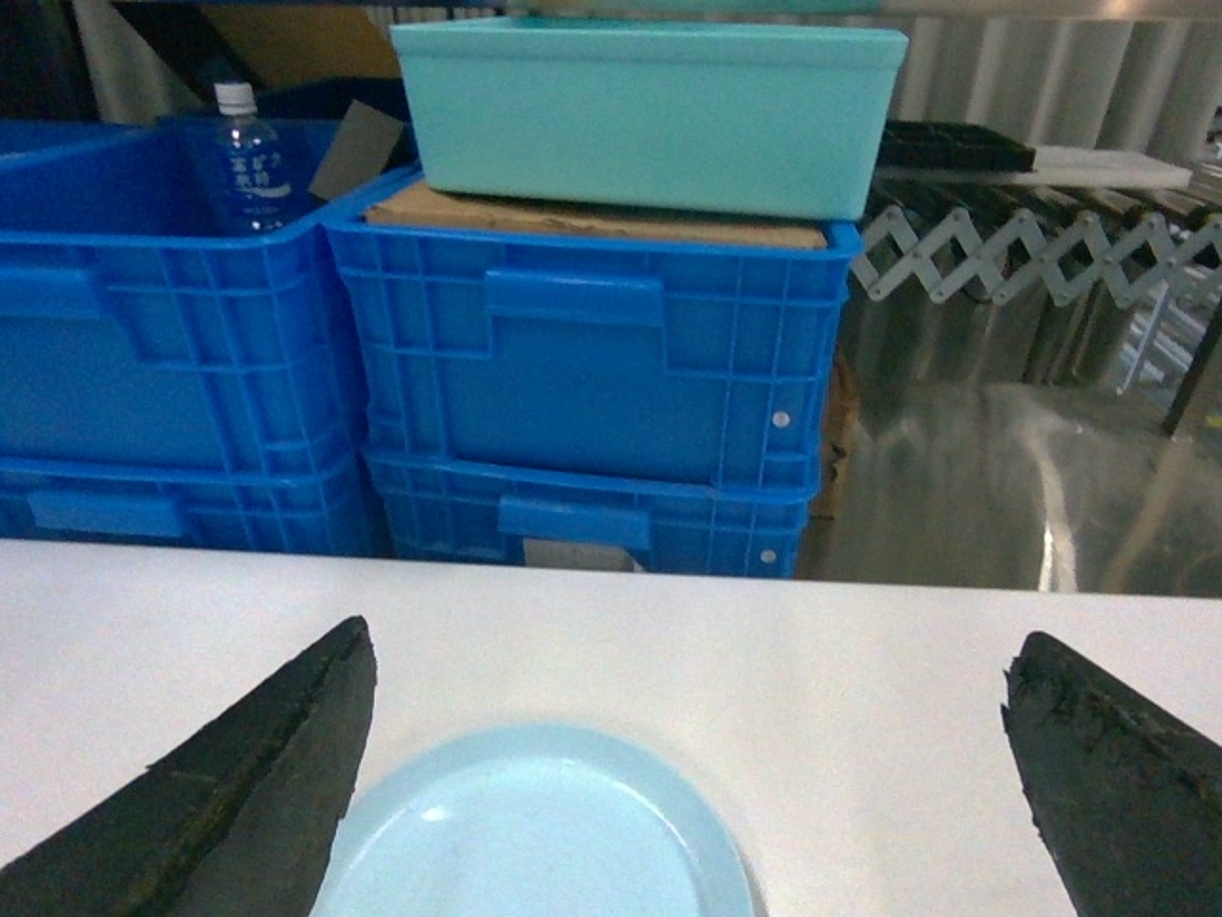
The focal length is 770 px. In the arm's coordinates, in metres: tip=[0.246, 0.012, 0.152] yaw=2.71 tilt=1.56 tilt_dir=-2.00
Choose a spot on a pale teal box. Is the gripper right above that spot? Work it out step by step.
Pale teal box: at (650, 113)
Going straight down, the gripper lands: below the image
Gap right in the image ≈ 0.002 m
Gap up in the image ≈ 0.437 m
Image right, in the arm's axes = (cos(yaw), sin(yaw)) = (cos(2.71), sin(2.71)) = (-0.908, 0.418)
Image up, in the arm's axes = (-sin(yaw), cos(yaw)) = (-0.418, -0.908)
Move = gap right * image right + gap up * image up = 0.002 * (-0.908, 0.418) + 0.437 * (-0.418, -0.908) = (-0.184, -0.396) m
New position = tip + move = (0.246, 0.012) + (-0.184, -0.396) = (0.062, -0.384) m
Distance to move = sqrt((-0.184)^2 + (-0.396)^2) = 0.437 m
Lined up (within 0.02 m)? 0.437 >= 0.02, so no
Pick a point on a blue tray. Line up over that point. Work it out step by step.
Blue tray: at (537, 831)
Going straight down, the gripper lands: below the image
Gap right in the image ≈ -0.050 m
Gap up in the image ≈ 0.139 m
Image right, in the arm's axes = (cos(yaw), sin(yaw)) = (cos(2.71), sin(2.71)) = (-0.908, 0.418)
Image up, in the arm's axes = (-sin(yaw), cos(yaw)) = (-0.418, -0.908)
Move = gap right * image right + gap up * image up = -0.050 * (-0.908, 0.418) + 0.139 * (-0.418, -0.908) = (-0.013, -0.147) m
New position = tip + move = (0.246, 0.012) + (-0.013, -0.147) = (0.233, -0.135) m
Distance to move = sqrt((-0.013)^2 + (-0.147)^2) = 0.148 m
Lined up to begin with (within 0.02 m)? 0.148 >= 0.02, so no
